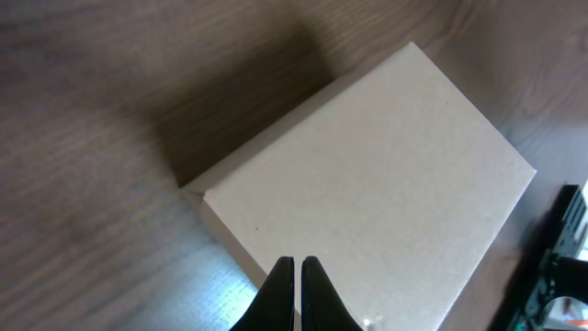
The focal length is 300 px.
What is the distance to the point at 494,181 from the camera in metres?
0.214

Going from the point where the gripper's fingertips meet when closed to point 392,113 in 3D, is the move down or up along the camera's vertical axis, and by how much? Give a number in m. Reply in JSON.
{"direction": "up", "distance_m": 0.069}

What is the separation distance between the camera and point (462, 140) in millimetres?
216

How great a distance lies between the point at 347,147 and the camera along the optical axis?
18.7 cm

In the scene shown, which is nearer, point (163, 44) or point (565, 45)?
point (163, 44)

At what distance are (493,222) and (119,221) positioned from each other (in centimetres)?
26.6

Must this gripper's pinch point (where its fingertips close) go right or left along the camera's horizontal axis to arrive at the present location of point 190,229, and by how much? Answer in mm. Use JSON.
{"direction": "left", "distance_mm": 84}

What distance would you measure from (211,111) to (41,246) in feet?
0.492

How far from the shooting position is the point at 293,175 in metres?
0.170

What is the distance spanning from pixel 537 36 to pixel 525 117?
16.5cm

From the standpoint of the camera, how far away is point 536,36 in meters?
0.544

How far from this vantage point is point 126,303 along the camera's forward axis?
0.216 metres

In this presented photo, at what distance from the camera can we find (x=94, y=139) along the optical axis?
0.211 m

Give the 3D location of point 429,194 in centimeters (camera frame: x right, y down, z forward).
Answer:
(8.8, 1.9, 19.6)

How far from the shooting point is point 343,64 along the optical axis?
1.059ft

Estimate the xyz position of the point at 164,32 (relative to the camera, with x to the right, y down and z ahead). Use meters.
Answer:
(-0.105, -0.106, 0.236)

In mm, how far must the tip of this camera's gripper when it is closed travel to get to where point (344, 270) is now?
80

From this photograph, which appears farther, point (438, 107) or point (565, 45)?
point (565, 45)

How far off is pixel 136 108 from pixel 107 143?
33mm

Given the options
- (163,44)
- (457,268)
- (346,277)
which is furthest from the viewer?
(163,44)

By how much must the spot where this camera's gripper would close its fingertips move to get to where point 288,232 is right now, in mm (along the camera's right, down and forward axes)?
(-4, 3, 68)

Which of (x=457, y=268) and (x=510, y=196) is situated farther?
(x=510, y=196)

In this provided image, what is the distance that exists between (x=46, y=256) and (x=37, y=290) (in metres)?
0.021

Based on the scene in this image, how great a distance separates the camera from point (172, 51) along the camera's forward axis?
0.238 meters

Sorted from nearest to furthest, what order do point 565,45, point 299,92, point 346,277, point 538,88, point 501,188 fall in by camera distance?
point 346,277 < point 501,188 < point 299,92 < point 538,88 < point 565,45

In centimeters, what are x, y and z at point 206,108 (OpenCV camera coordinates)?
(-7.6, -4.8, 25.0)

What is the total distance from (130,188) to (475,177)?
0.251 metres
